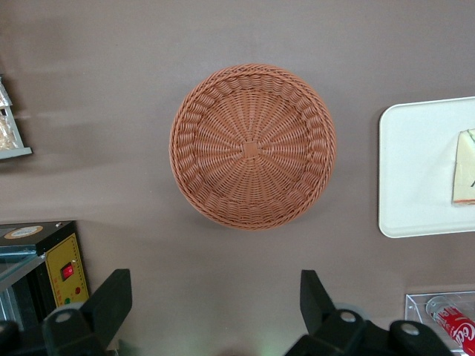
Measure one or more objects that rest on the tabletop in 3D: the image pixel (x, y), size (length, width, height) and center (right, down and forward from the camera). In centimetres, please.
1. round wicker basket: [252, 146]; [28.3, 28.0, 6.1]; [2.7, -5.1, 53.2] cm

